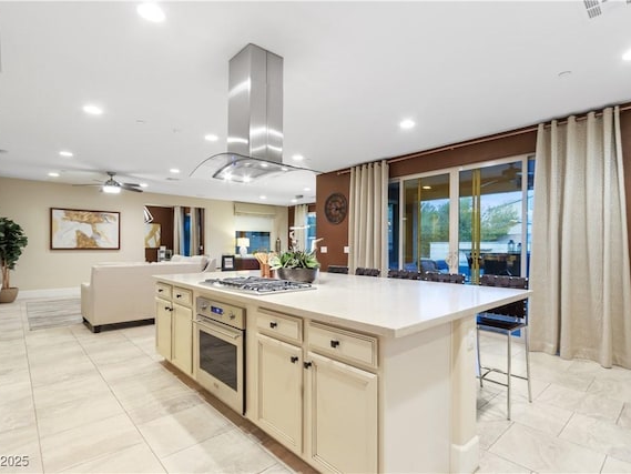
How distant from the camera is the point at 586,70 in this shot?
2626 millimetres

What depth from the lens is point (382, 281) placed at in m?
2.85

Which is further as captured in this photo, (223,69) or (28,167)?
(28,167)

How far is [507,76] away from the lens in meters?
2.73

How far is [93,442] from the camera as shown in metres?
2.02

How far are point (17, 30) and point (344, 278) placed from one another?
292cm

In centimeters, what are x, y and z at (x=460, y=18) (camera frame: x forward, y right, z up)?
(204, 88, 132)

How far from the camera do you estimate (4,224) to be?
6.27m

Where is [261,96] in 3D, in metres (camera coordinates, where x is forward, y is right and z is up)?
(2.45, -0.39, 1.02)

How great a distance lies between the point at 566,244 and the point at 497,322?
1701mm

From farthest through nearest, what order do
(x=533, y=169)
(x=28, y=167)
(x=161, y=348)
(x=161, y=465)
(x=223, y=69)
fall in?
(x=28, y=167) > (x=533, y=169) > (x=161, y=348) > (x=223, y=69) > (x=161, y=465)

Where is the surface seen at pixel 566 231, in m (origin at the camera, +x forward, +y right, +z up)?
(3.50, 2.62, 0.06)

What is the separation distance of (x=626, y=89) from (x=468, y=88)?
1.39 m

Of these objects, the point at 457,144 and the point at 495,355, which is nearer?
the point at 495,355

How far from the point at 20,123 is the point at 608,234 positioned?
6307mm

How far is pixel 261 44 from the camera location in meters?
2.32

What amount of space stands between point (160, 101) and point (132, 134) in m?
1.29

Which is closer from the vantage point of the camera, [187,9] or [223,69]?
[187,9]

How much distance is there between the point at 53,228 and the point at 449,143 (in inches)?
327

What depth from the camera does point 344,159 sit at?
18.2 feet

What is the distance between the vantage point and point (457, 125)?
3.94 meters

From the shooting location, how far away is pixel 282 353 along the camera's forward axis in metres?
1.76

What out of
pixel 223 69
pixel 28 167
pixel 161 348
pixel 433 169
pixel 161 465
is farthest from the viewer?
pixel 28 167
